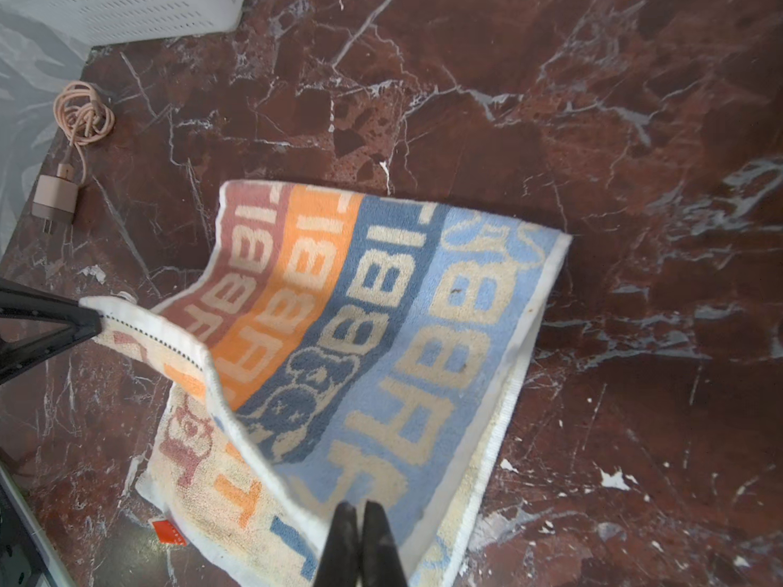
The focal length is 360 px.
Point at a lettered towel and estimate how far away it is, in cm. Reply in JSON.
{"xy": [344, 345], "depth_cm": 23.3}
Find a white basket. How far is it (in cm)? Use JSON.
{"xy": [100, 17], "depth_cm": 39.3}
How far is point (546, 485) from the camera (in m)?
0.194
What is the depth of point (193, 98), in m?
0.381
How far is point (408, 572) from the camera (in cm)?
12.4
